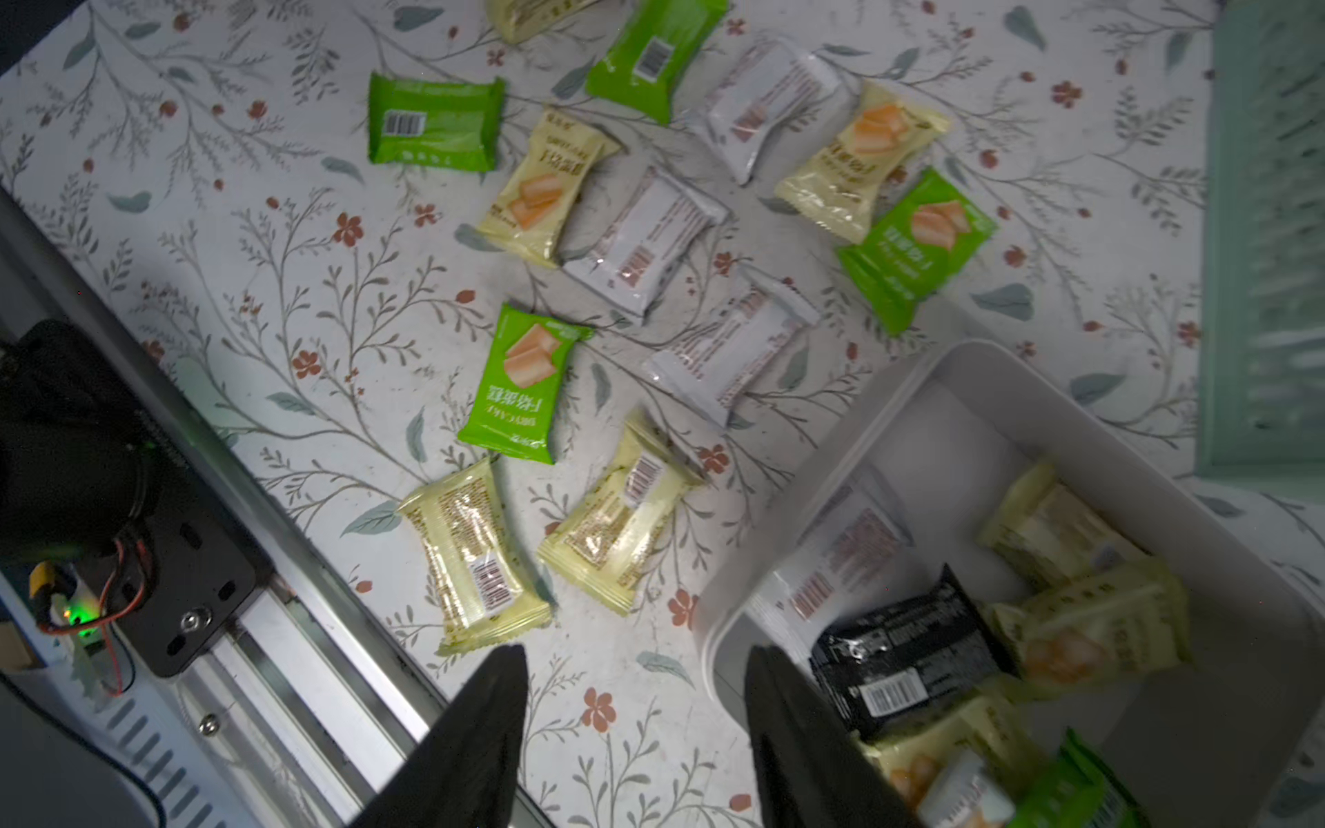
**If the black packet located at (894, 662) and the white packet located at (628, 265) swapped places, on which side of the black packet located at (894, 662) would the white packet located at (628, 265) then be in the image, right or left?**
Right

**A caption banner slides in from one edge of the photo. From which edge, top or bottom, must it come to cover the black packet located at (894, 662) before the green packet located at (918, 248)?**
Bottom

**If a robot misplaced the white packet located at (628, 265) onto the black packet located at (894, 662)'s location, which direction in the image fixes it, right or left?**
Left

